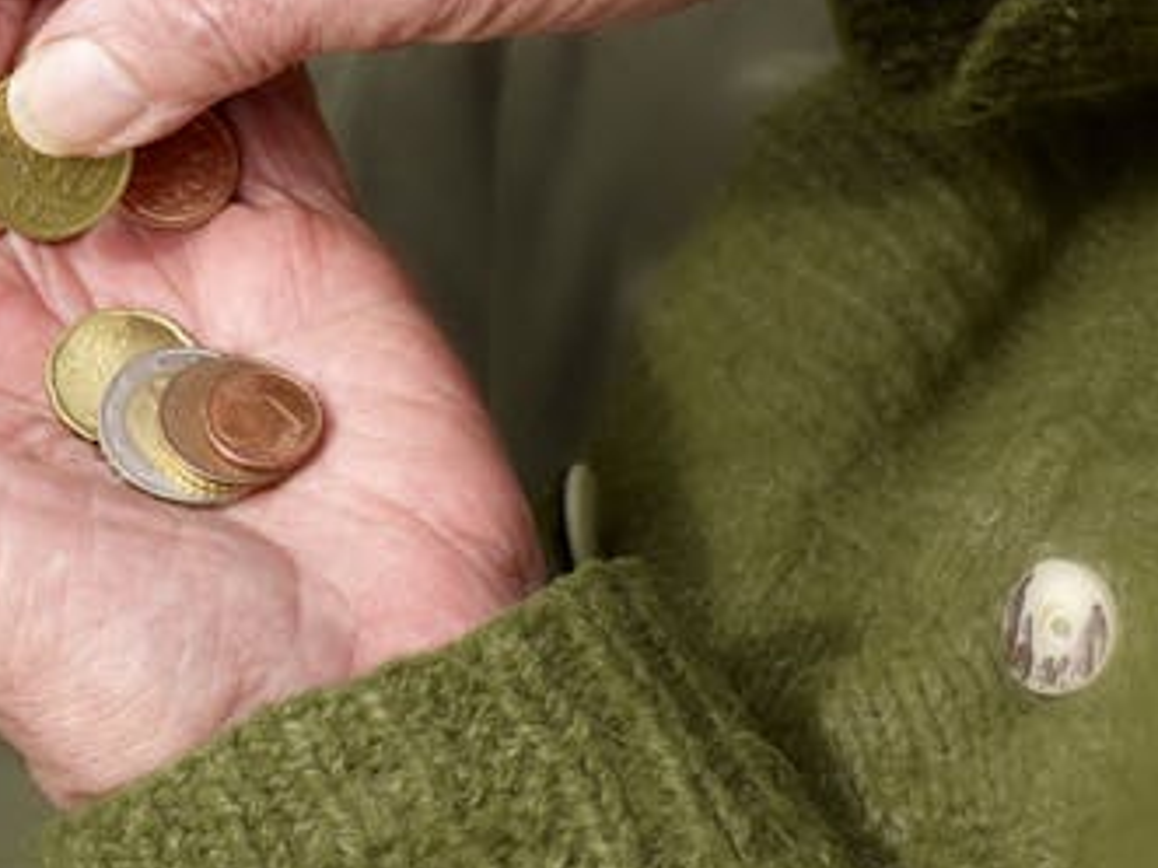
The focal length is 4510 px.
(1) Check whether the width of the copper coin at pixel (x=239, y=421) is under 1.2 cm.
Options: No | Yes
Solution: No
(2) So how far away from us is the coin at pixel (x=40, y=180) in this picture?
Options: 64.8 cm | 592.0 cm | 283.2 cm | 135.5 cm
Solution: 64.8 cm
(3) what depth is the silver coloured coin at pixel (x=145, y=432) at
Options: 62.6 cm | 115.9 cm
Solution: 62.6 cm
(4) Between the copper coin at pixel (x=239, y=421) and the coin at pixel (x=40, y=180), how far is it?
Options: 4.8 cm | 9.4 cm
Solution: 4.8 cm
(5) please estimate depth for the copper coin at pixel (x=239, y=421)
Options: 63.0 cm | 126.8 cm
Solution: 63.0 cm
